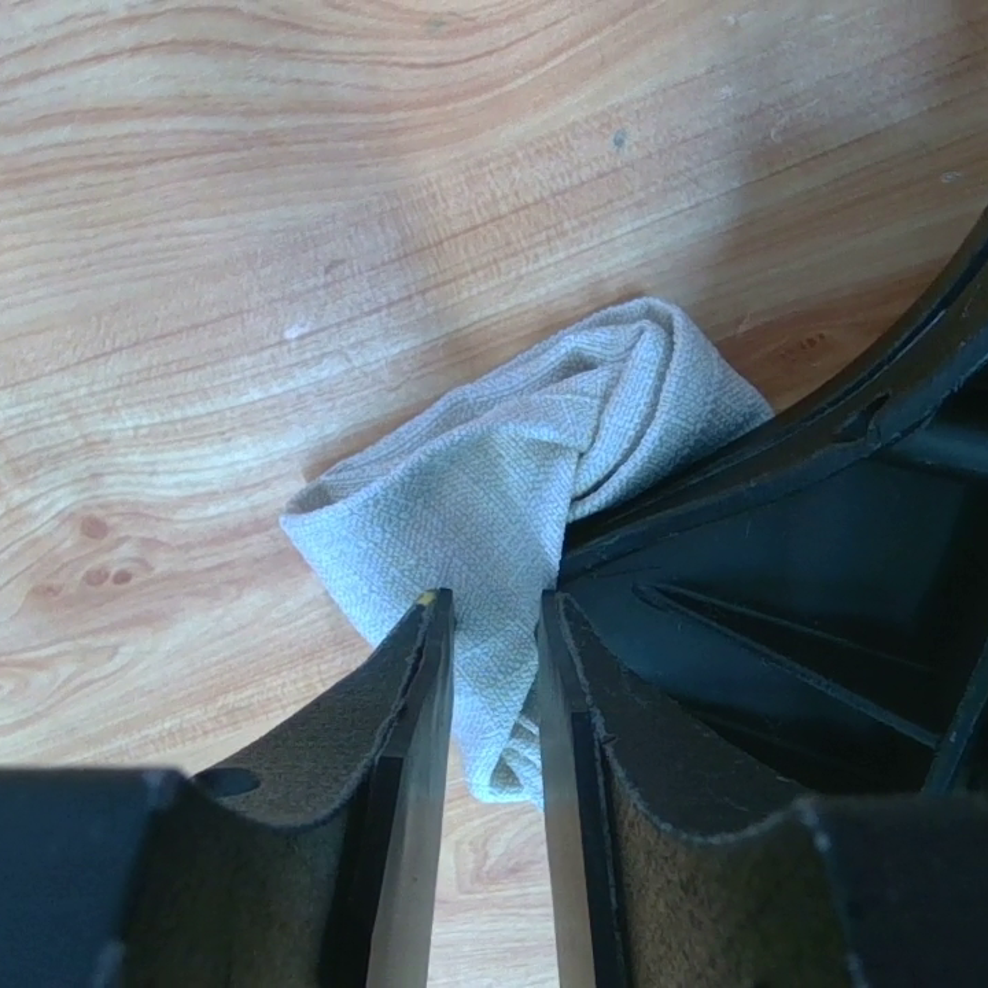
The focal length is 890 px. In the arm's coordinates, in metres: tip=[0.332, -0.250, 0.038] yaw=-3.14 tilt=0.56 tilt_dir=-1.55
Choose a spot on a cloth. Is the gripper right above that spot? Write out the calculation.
Cloth: at (443, 509)
Going straight down, the gripper lands at: (498, 605)
Offset right in the picture ≈ -0.010 m
Offset up in the picture ≈ 0.015 m
Picture right, in the arm's axes = (cos(yaw), sin(yaw)) = (cos(-3.14), sin(-3.14)) = (-1.000, -0.002)
Picture up, in the arm's axes = (-sin(yaw), cos(yaw)) = (0.002, -1.000)
Move = offset right × picture right + offset up × picture up = -0.010 × (-1.000, -0.002) + 0.015 × (0.002, -1.000) = (0.010, -0.015) m
New position = tip + move = (0.332, -0.250) + (0.010, -0.015) = (0.342, -0.265) m
Distance to move = √(0.010² + (-0.015)²) = 0.018 m
Lined up (within 0.02 m)? 0.018 < 0.02, so yes
